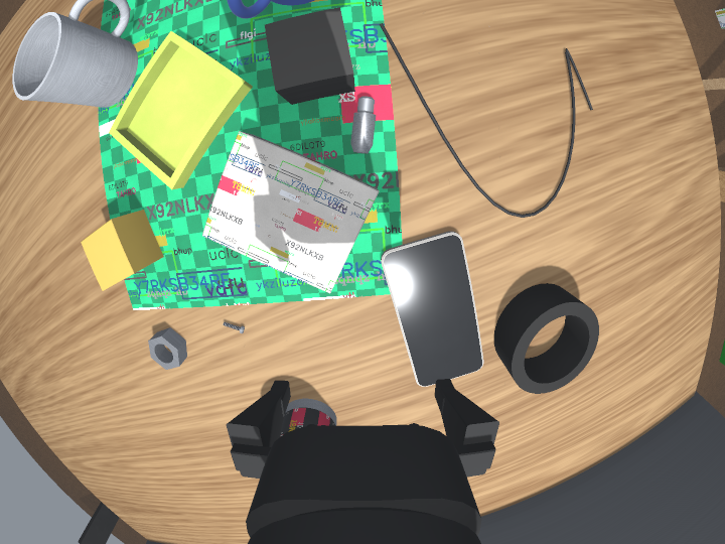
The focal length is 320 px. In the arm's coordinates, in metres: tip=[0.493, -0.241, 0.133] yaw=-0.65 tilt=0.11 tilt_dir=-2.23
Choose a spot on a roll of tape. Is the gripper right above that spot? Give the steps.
Roll of tape: pixel (561, 354)
Where the gripper would land: (361, 291)
Offset right in the image ≈ 0.214 m
Offset up in the image ≈ -0.072 m
Image right, in the arm's axes = (cos(yaw), sin(yaw)) = (cos(-0.65), sin(-0.65)) = (0.796, -0.605)
Image up, in the arm's axes = (-sin(yaw), cos(yaw)) = (0.605, 0.796)
Move = offset right × image right + offset up × image up = 0.214 × (0.796, -0.605) + (-0.072) × (0.605, 0.796) = (0.127, -0.187) m
Goal = tip + move = (0.493, -0.241) + (0.127, -0.187) = (0.620, -0.428) m
Length of the move = √(0.127² + (-0.187)²) = 0.226 m
Lined up (within 0.02 m)? 0.226 ≥ 0.02, so no
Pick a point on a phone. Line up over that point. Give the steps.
Phone: pixel (435, 306)
Where the gripper would land: (361, 291)
Offset right in the image ≈ 0.066 m
Offset up in the image ≈ -0.014 m
Image right, in the arm's axes = (cos(yaw), sin(yaw)) = (cos(-0.65), sin(-0.65)) = (0.796, -0.605)
Image up, in the arm's axes = (-sin(yaw), cos(yaw)) = (0.605, 0.796)
Move = offset right × image right + offset up × image up = 0.066 × (0.796, -0.605) + (-0.014) × (0.605, 0.796) = (0.044, -0.051) m
Goal = tip + move = (0.493, -0.241) + (0.044, -0.051) = (0.537, -0.292) m
Length of the move = √(0.044² + (-0.051)²) = 0.067 m
Lined up before the move (within 0.02 m)? 0.067 ≥ 0.02, so no
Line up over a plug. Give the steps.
Plug: pixel (364, 126)
Where the gripper would land: (361, 291)
Offset right in the image ≈ 0.003 m
Offset up in the image ≈ 0.139 m
Image right, in the arm's axes = (cos(yaw), sin(yaw)) = (cos(-0.65), sin(-0.65)) = (0.796, -0.605)
Image up, in the arm's axes = (-sin(yaw), cos(yaw)) = (0.605, 0.796)
Move = offset right × image right + offset up × image up = 0.003 × (0.796, -0.605) + 0.139 × (0.605, 0.796) = (0.086, 0.109) m
Goal = tip + move = (0.493, -0.241) + (0.086, 0.109) = (0.579, -0.132) m
Length of the move = √(0.086² + 0.109²) = 0.139 m
Lined up before the move (within 0.02 m)? 0.139 ≥ 0.02, so no
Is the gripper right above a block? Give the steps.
Block: pixel (310, 56)
Where the gripper would land: (361, 291)
Offset right in the image ≈ -0.032 m
Offset up in the image ≈ 0.186 m
Image right, in the arm's axes = (cos(yaw), sin(yaw)) = (cos(-0.65), sin(-0.65)) = (0.796, -0.605)
Image up, in the arm's axes = (-sin(yaw), cos(yaw)) = (0.605, 0.796)
Move = offset right × image right + offset up × image up = -0.032 × (0.796, -0.605) + 0.186 × (0.605, 0.796) = (0.087, 0.167) m
Goal = tip + move = (0.493, -0.241) + (0.087, 0.167) = (0.580, -0.074) m
Length of the move = √(0.087² + 0.167²) = 0.188 m
Lined up (within 0.02 m)? 0.188 ≥ 0.02, so no
